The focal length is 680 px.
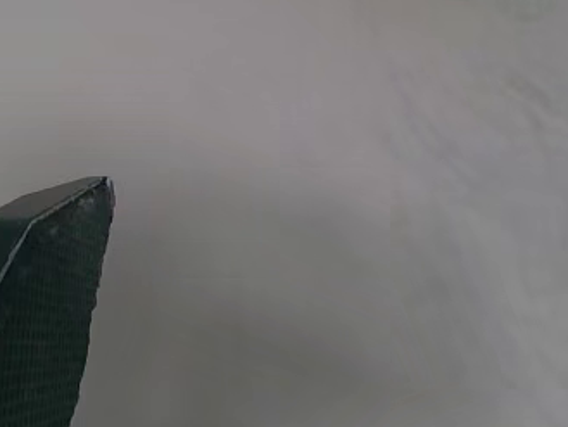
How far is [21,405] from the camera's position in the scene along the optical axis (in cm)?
7.1

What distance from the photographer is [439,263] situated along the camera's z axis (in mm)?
179

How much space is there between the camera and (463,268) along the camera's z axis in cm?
17.8

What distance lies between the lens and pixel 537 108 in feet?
0.689

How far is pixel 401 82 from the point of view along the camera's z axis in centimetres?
21.3

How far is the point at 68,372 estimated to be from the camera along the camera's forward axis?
85 millimetres

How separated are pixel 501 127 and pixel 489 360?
7.7 centimetres

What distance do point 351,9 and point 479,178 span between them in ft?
0.254

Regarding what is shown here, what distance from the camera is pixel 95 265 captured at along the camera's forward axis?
0.098m

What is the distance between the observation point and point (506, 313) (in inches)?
6.66

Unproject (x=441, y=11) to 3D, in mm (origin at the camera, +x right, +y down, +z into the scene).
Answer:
(55, -70, 231)

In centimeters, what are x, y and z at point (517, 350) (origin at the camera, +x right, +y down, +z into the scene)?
(5.4, 3.1, 16.2)

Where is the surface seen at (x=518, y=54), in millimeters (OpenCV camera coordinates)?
(78, -53, 222)

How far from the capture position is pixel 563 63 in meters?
0.220
